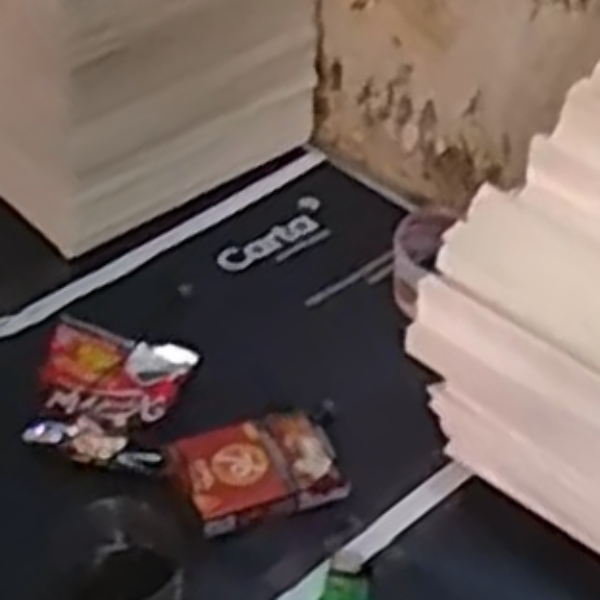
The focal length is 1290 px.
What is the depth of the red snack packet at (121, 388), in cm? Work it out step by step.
Endpoints: (42, 365), (176, 404)
Actual span ≈ 8.2 cm
Span in the image = sqrt((176 - 42)^2 + (404 - 365)^2) = 140 px
Depth = focal length * actual span / span in the image = 1290 * 8.2 / 140 = 75.6 cm
